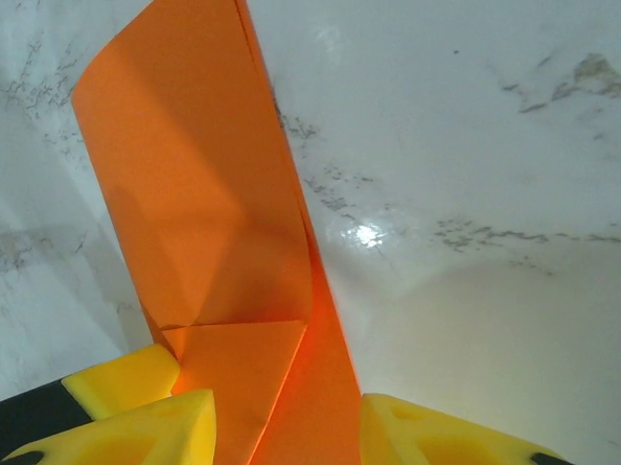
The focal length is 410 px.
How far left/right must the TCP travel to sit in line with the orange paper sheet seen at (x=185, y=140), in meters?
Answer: left by 0.033 meters
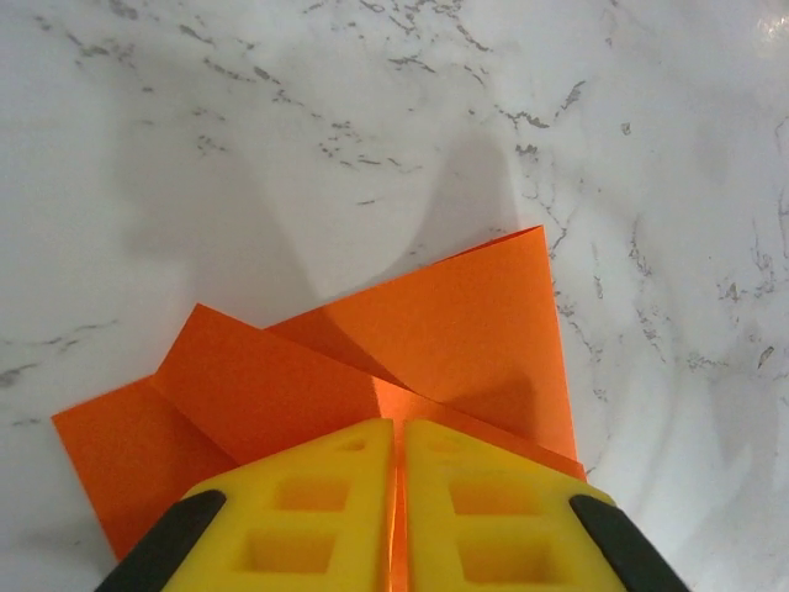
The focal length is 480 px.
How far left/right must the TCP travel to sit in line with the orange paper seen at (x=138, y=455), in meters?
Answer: left by 0.037 meters
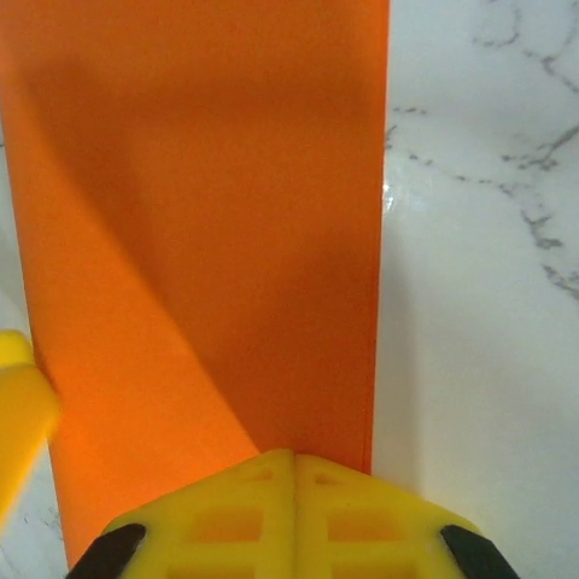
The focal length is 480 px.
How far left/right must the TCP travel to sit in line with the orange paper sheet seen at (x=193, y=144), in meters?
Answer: left by 0.019 meters
